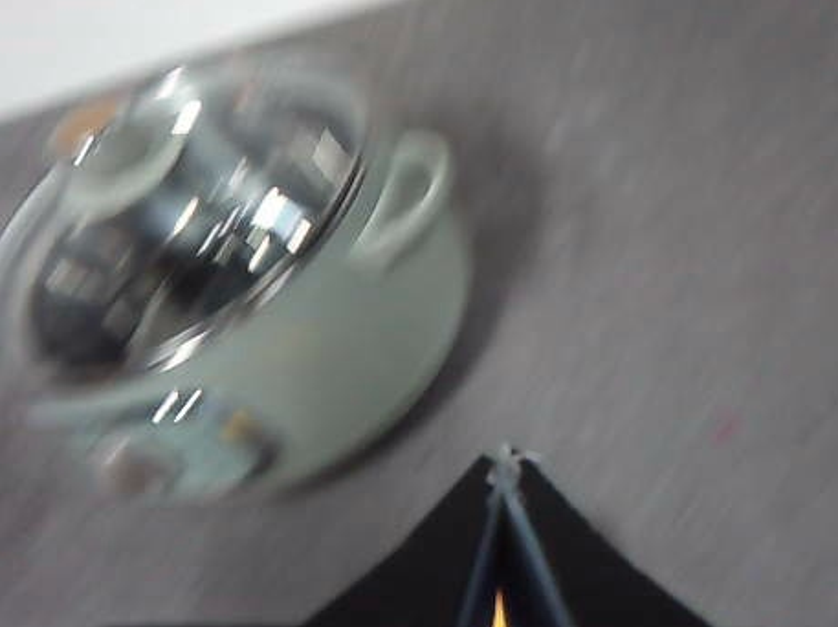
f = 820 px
- Determine if the lid at (173, 215) is positioned left of the end effector.
- Yes
- Along the direction of approach, how far does the lid at (173, 215) lie ahead of the tips? Answer in centimetres.
- Still 36.8 cm.
